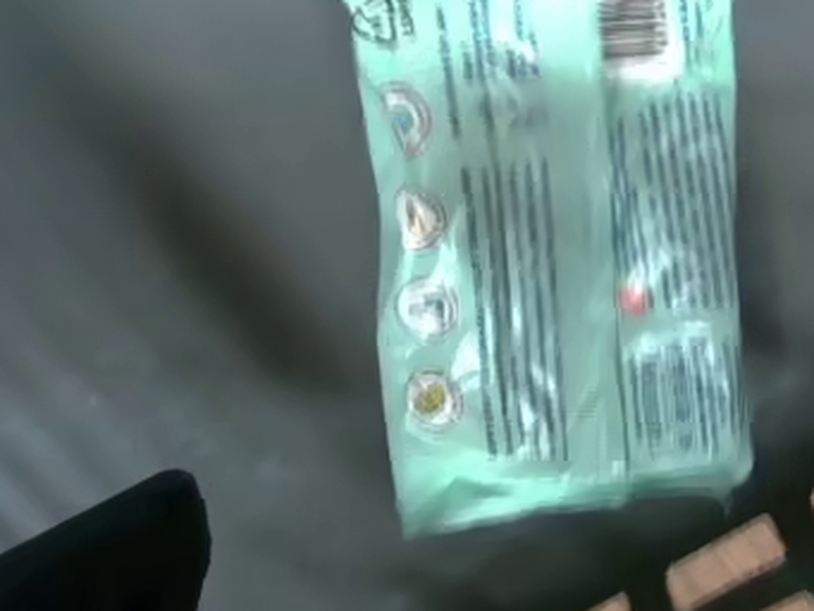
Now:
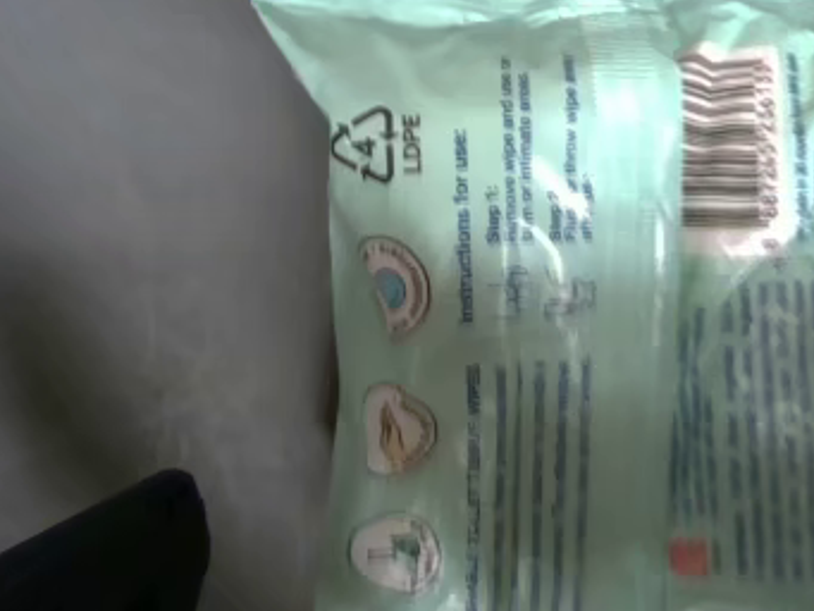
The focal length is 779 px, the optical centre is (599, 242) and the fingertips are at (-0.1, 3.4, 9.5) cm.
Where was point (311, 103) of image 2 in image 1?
out of view
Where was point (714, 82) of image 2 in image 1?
out of view
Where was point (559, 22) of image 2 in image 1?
out of view
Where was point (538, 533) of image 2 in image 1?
[523, 285]
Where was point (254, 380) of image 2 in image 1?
[321, 201]
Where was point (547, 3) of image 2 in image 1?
out of view
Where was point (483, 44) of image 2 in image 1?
out of view
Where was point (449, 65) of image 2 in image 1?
out of view
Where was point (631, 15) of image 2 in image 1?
out of view
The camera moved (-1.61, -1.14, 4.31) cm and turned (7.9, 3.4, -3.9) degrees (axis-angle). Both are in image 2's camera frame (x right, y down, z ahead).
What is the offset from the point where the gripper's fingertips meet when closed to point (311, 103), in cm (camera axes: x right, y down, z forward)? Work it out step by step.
Same point in image 1: out of view, so can't triangulate
Depth by eye ≈ 11.7 cm
Right of the camera = (x − centre x) × depth / focal length = (311 − 599) × 11.7 / 779 = -4.3 cm
Down from the camera = (y − centre y) × depth / focal length = (103 − 242) × 11.7 / 779 = -2.1 cm
Offset = (right, down, depth) − fingertips = (-4.3, -2.1, 11.7) − (-0.1, 3.4, 9.5) = (-4.2, -5.5, 2.2) cm
Between the fingers? no
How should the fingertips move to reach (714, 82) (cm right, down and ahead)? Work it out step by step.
Same point in image 1: out of view, so can't triangulate
Depth by eye ≈ 11.1 cm
Right of the camera = (x − centre x) × depth / focal length = (714 − 599) × 11.1 / 779 = 1.6 cm
Down from the camera = (y − centre y) × depth / focal length = (82 − 242) × 11.1 / 779 = -2.3 cm
Offset = (right, down, depth) − fingertips = (1.6, -2.3, 11.1) − (-0.1, 3.4, 9.5) = (1.7, -5.7, 1.6) cm
Between the fingers? no
